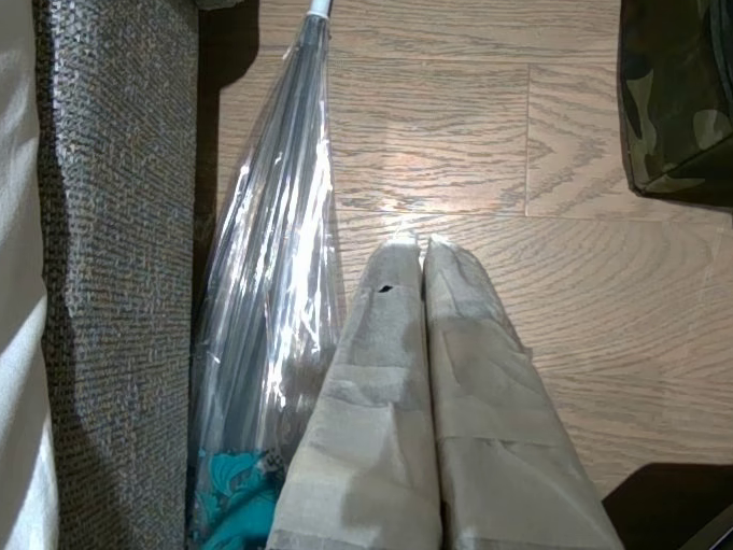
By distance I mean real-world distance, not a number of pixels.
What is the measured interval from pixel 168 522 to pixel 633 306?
409mm

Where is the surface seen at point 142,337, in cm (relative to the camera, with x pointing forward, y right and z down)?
(37.4, -12.1, 3.4)

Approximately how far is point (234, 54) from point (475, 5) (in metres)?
0.214

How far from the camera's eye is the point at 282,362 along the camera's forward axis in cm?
52.9

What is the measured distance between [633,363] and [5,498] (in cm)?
50.2

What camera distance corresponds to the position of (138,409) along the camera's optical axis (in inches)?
14.51

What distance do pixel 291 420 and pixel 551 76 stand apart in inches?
14.33

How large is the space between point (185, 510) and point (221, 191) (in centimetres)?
26.5

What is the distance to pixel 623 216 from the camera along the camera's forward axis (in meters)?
0.600

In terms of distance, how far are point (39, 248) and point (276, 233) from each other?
29.3 centimetres

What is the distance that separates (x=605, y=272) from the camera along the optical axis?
59.8 centimetres

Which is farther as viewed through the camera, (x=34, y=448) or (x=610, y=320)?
(x=610, y=320)

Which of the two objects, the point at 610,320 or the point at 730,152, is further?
the point at 610,320

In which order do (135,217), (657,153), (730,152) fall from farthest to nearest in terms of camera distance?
(657,153)
(730,152)
(135,217)

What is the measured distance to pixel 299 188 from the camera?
0.571 metres

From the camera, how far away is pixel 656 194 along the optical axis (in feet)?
1.904

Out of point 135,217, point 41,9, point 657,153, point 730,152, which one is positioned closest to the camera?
point 41,9

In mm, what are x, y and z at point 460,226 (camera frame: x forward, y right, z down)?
(603, 80, -41)

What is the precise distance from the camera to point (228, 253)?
0.558 metres

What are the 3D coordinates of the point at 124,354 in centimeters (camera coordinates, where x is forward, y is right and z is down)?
(34.5, -12.2, 4.0)

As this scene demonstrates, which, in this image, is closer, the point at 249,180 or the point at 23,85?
the point at 23,85

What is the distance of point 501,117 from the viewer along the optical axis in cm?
60.7

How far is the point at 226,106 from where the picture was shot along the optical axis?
0.611 m
